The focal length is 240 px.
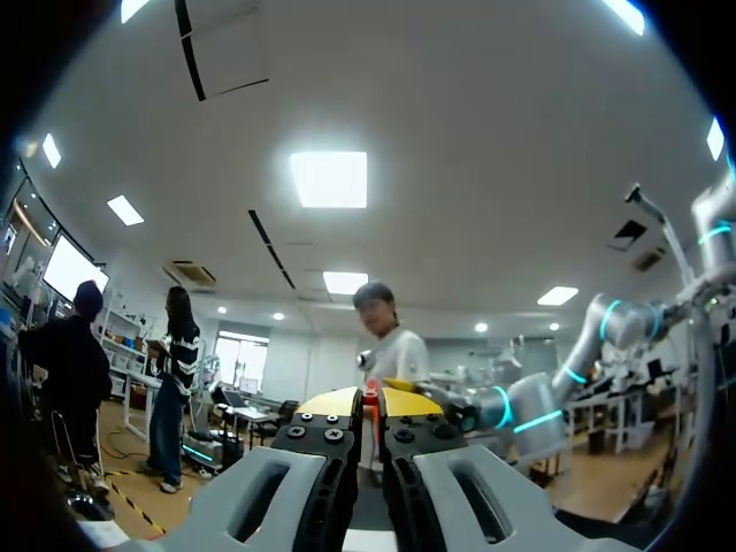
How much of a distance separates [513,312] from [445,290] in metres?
1.855

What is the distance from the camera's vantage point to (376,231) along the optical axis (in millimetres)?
2441

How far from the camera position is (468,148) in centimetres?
151.1

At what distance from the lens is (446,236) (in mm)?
2448

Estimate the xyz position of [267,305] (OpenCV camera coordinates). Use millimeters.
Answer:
(-1905, 384, 4089)

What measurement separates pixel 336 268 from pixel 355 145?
1.771 m

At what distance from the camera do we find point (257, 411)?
2.169m

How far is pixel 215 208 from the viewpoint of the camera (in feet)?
6.733

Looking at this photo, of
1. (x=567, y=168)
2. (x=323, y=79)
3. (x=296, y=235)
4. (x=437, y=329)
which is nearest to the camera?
(x=323, y=79)

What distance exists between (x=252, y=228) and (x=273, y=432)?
2.405m

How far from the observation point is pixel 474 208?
2.059 m

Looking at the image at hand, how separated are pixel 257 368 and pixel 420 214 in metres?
4.672

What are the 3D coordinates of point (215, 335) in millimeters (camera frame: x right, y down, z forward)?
(-3838, 1248, 4952)

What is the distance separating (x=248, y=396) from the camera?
14.491ft

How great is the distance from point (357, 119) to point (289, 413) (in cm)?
320.4

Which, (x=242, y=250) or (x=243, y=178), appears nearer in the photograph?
(x=243, y=178)

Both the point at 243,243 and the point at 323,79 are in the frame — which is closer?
the point at 323,79

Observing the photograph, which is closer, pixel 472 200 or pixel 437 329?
pixel 472 200

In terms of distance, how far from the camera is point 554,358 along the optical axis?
450.7 cm

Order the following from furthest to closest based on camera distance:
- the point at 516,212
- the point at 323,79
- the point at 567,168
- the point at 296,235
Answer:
the point at 296,235 > the point at 516,212 > the point at 567,168 > the point at 323,79

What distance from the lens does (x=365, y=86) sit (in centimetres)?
114.0

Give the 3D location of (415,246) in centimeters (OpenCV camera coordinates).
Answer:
(46.7, -41.2, 264.6)

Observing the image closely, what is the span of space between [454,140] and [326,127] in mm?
914
